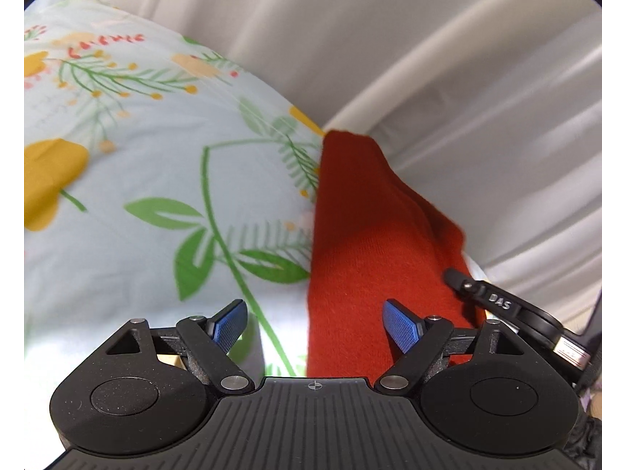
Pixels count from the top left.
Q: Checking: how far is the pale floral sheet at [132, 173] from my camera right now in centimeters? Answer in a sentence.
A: The estimated depth of the pale floral sheet at [132, 173] from the camera is 16.5 cm.
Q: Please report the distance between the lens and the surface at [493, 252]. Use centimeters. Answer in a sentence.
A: The camera sees the surface at [493, 252] at a depth of 52.1 cm.
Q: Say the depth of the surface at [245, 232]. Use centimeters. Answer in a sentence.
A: The z-distance from the camera to the surface at [245, 232] is 20.4 cm.
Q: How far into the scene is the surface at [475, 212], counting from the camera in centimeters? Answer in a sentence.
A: The range from the camera to the surface at [475, 212] is 46.1 cm.
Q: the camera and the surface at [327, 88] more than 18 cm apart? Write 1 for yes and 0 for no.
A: 1
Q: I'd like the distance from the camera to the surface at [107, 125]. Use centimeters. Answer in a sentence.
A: In camera coordinates, the surface at [107, 125] has a depth of 16.3 cm.
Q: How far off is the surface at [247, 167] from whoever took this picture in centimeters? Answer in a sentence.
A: From the viewpoint of this photo, the surface at [247, 167] is 23.9 cm away.
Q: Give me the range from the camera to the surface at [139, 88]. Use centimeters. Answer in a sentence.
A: The range from the camera to the surface at [139, 88] is 19.7 cm.
